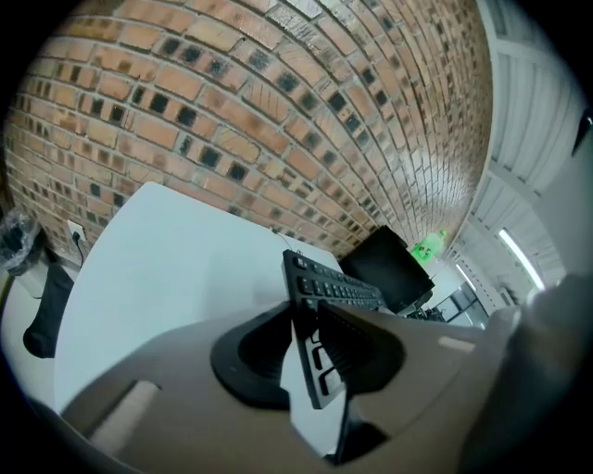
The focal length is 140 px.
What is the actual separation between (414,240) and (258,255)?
1434mm

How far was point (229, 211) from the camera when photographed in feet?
1.288

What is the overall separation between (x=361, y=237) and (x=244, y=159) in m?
0.673

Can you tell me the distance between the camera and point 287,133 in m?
0.295

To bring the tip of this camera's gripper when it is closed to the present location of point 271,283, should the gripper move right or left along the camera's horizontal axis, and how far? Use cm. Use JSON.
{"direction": "left", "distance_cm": 7.6}

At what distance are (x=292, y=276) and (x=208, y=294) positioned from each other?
192mm

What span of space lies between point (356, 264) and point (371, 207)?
32.9 cm

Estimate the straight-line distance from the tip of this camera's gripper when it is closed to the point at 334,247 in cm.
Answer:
63.4

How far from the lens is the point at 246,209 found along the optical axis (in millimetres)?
409

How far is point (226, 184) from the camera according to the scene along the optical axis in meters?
0.336

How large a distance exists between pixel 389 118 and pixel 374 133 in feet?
0.253

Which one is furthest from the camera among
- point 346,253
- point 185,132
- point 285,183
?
point 346,253

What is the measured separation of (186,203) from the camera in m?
0.297

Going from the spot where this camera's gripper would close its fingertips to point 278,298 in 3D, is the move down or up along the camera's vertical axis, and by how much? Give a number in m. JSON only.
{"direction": "down", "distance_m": 0.093}

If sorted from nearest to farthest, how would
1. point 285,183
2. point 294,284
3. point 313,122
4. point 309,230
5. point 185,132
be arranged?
point 294,284 → point 185,132 → point 313,122 → point 285,183 → point 309,230

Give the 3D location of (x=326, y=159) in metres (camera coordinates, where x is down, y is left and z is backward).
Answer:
(-0.220, -0.079, -0.373)

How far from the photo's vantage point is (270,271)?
1.146ft

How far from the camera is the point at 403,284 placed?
1.710 feet

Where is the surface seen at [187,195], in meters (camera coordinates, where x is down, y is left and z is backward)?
(-0.108, 0.304, -0.314)

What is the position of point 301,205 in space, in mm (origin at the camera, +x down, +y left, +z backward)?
(-102, -7, -463)

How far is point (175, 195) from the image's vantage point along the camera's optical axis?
0.925 feet

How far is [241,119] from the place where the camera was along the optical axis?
0.795 feet

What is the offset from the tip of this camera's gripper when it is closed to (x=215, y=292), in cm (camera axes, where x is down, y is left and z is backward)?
(4.9, 15.8, -10.9)

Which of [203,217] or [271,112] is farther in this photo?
[203,217]

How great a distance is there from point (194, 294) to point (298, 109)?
433 millimetres

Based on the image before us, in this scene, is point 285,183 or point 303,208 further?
point 303,208
